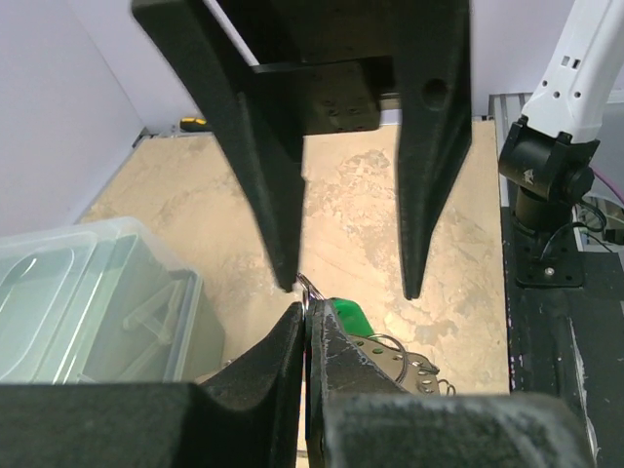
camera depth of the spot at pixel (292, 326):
0.116 metres
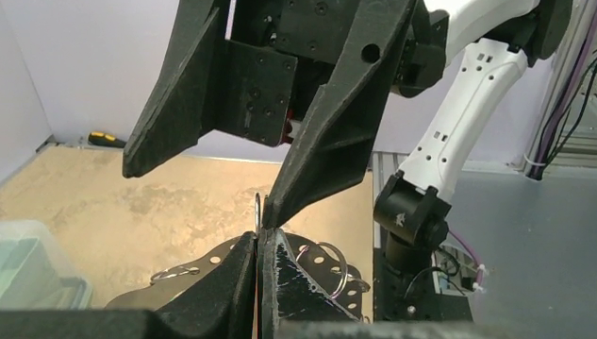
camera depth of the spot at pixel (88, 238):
0.645 metres
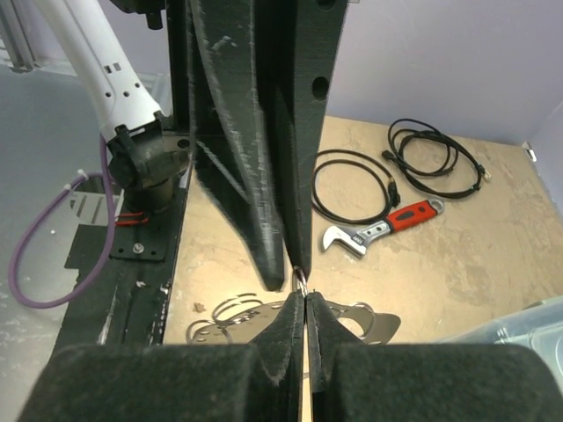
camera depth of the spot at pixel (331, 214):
0.615 metres
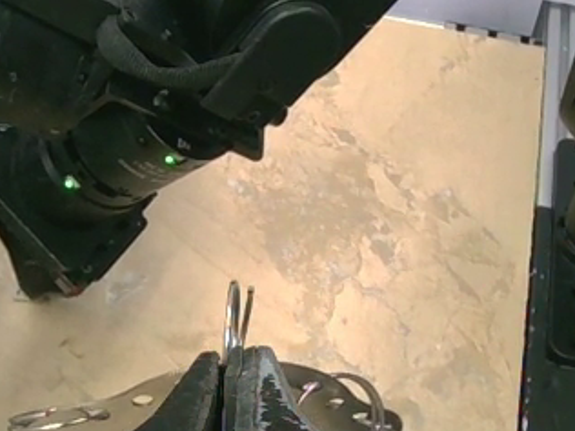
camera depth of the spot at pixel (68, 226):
0.379 metres
